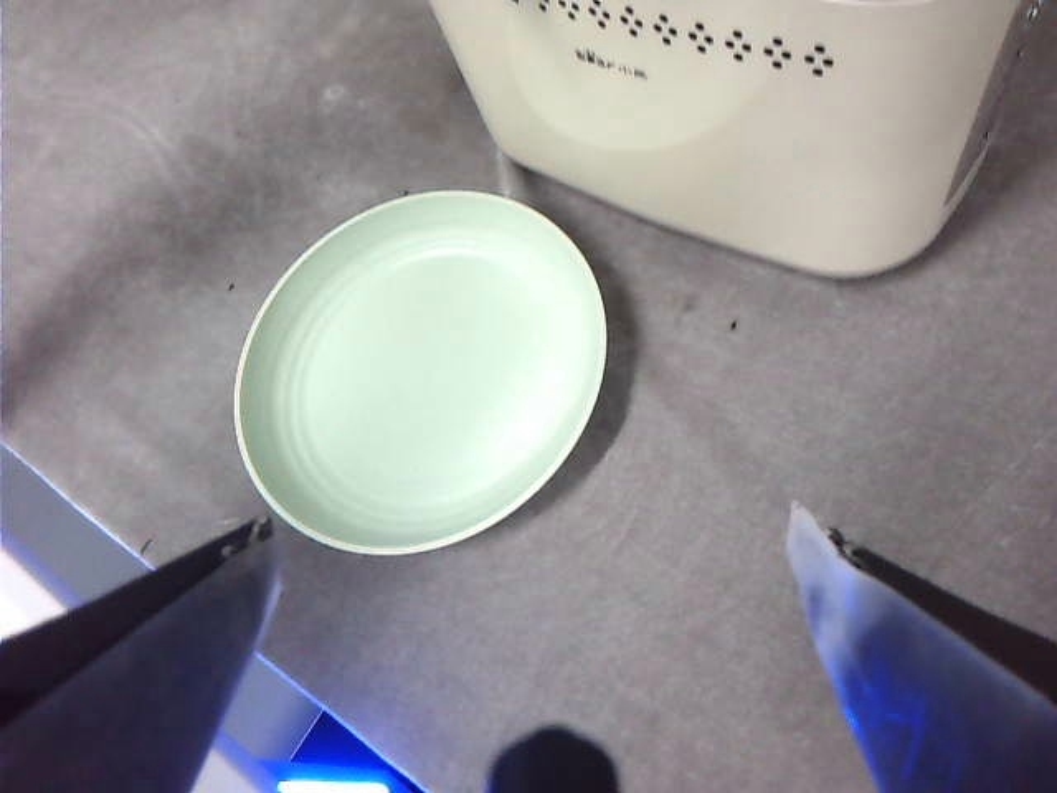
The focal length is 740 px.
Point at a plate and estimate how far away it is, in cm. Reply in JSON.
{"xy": [423, 359], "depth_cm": 39.4}
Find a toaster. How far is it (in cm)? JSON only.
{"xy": [801, 132], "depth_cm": 26.9}
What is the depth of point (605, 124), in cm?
32.8
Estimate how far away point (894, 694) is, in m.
0.098
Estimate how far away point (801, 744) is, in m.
0.295
